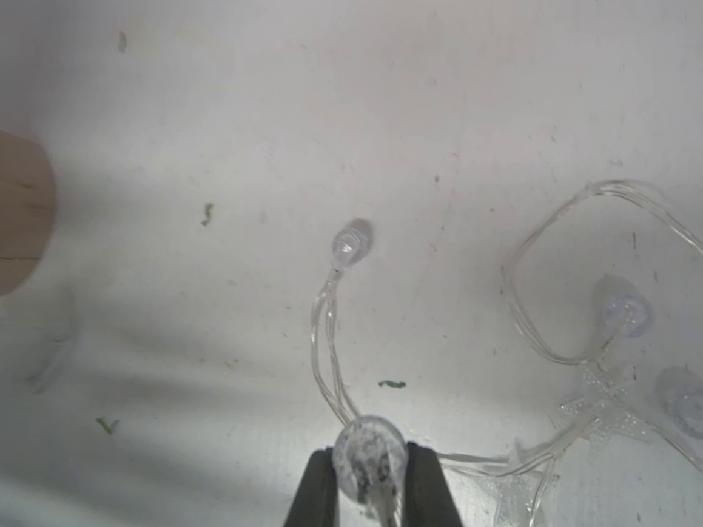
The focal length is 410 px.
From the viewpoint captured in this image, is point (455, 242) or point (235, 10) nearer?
point (455, 242)

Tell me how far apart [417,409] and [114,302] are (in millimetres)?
184

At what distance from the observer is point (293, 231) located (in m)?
0.211

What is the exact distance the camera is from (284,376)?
20.6cm

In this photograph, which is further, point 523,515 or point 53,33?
point 53,33

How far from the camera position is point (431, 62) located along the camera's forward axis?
0.198m

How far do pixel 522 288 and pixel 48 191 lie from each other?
284 millimetres

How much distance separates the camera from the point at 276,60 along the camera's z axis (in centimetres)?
22.3

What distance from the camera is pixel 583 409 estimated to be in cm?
17.1

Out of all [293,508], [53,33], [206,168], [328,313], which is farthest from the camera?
[53,33]

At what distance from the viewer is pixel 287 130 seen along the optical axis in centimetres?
21.7

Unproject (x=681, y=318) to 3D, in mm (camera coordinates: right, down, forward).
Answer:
(126, 19, 163)

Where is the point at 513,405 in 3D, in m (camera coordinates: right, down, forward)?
(0.067, 0.054, 0.177)

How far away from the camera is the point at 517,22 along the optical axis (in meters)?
0.188

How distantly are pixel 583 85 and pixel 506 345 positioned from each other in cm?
11.1

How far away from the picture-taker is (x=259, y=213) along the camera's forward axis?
0.715ft

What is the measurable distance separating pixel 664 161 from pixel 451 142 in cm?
8.4

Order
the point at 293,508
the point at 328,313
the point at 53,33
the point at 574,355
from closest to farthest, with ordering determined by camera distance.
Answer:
the point at 293,508
the point at 574,355
the point at 328,313
the point at 53,33

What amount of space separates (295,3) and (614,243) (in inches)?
7.78

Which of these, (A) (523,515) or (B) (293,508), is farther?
(A) (523,515)

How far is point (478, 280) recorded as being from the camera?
184 mm

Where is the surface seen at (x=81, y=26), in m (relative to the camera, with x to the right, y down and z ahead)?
(-0.192, -0.157, 0.270)

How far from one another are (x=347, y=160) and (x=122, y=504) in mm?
213
